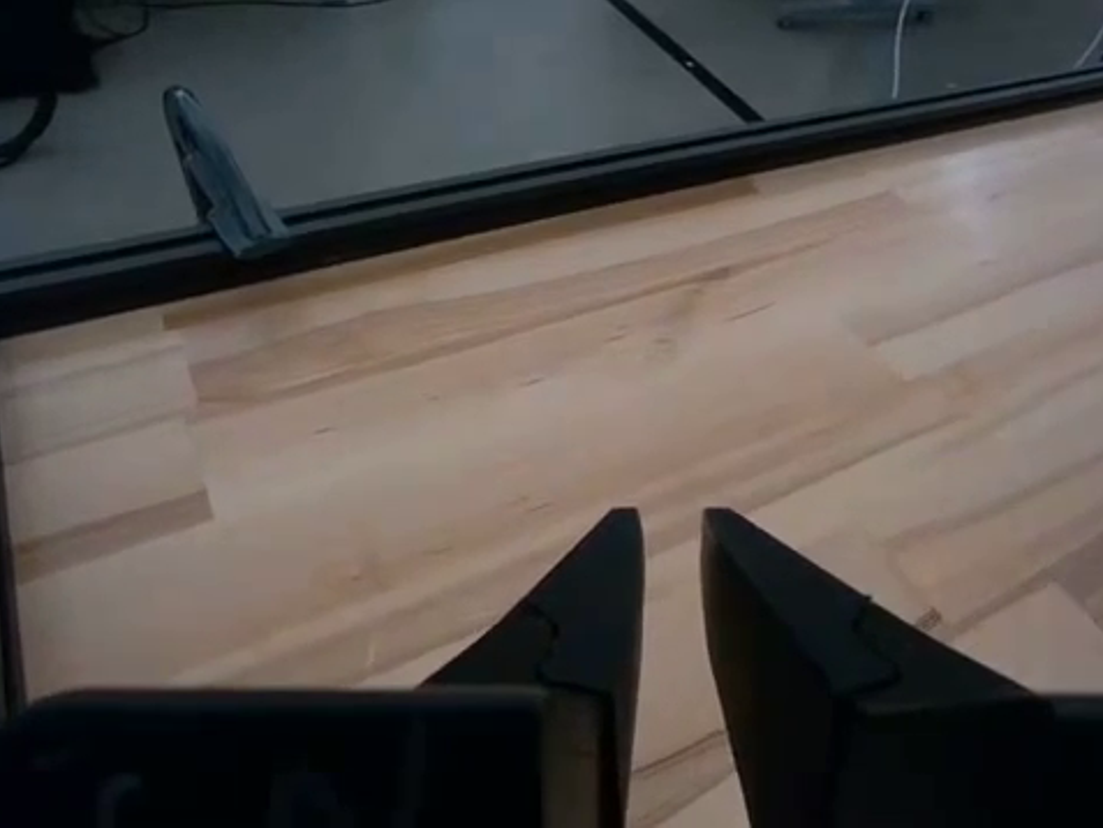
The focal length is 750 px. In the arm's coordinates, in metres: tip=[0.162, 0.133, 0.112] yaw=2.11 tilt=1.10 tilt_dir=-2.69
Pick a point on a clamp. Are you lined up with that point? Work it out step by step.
Clamp: at (211, 156)
Where the gripper would land if lowered vertically: (572, 803)
Error right in the picture ~ -0.162 m
Error up in the picture ~ 0.225 m
Picture right, in the arm's axes = (cos(yaw), sin(yaw)) = (cos(2.11), sin(2.11)) = (-0.513, 0.858)
Picture up, in the arm's axes = (-sin(yaw), cos(yaw)) = (-0.858, -0.513)
Move = error right * picture right + error up * picture up = -0.162 * (-0.513, 0.858) + 0.225 * (-0.858, -0.513) = (-0.110, -0.254) m
Goal = tip + move = (0.162, 0.133) + (-0.110, -0.254) = (0.052, -0.121) m
Length of the move = sqrt((-0.110)**2 + (-0.254)**2) = 0.277 m
Lined up (within 0.02 m)? 0.277 >= 0.02, so no
